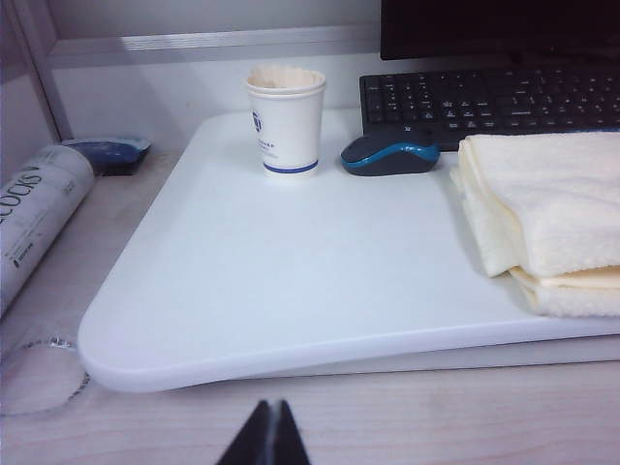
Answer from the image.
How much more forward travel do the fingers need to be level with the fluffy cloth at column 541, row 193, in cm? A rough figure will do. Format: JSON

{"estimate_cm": 23}

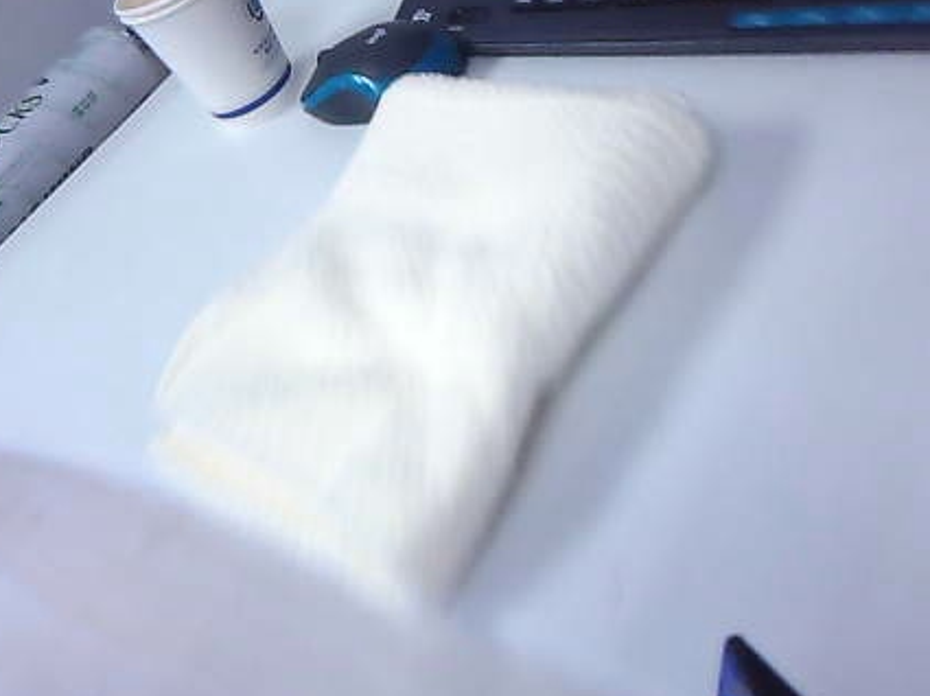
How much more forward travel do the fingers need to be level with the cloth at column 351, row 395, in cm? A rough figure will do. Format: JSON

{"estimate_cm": 20}

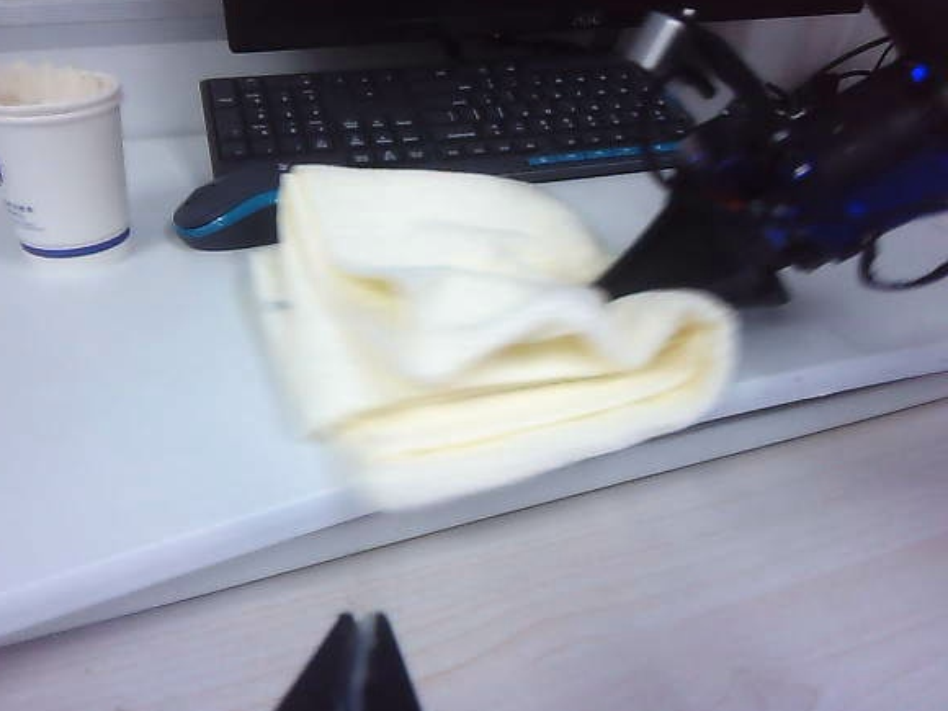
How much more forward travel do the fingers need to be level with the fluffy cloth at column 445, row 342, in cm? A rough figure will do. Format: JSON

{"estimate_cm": 19}

